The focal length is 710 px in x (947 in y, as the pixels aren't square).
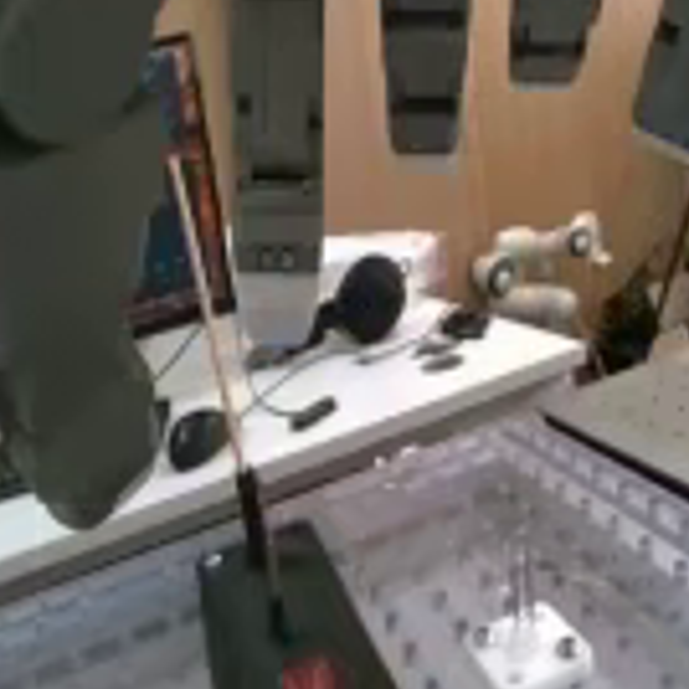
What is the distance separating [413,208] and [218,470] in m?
2.053

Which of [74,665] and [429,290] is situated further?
[429,290]

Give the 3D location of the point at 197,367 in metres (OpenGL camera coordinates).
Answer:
(-0.246, -0.029, -1.196)

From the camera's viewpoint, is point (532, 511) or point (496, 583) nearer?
point (496, 583)

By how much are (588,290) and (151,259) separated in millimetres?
2471

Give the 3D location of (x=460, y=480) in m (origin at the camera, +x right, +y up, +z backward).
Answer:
(0.073, -0.065, -0.442)

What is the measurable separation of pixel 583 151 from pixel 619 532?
2915mm

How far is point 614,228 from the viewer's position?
10.202ft

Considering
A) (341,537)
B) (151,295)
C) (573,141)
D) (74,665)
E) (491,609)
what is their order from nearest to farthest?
(491,609) < (74,665) < (341,537) < (151,295) < (573,141)

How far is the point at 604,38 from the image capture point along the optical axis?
302.0cm

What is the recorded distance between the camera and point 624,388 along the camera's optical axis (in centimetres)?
51.4

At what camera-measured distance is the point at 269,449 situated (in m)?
0.781

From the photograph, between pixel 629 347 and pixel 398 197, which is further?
pixel 629 347

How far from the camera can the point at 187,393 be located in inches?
42.12

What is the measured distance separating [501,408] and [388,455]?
0.148 meters

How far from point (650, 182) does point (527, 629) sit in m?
3.228

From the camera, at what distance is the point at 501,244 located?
8.781 ft

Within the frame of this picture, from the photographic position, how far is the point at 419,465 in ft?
1.555

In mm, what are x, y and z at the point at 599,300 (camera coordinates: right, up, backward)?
(1145, 148, -3123)

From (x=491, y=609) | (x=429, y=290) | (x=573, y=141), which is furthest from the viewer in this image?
(x=573, y=141)

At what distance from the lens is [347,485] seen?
18.70 inches

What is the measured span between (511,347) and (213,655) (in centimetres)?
65.6

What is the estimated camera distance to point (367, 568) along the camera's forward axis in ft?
1.226
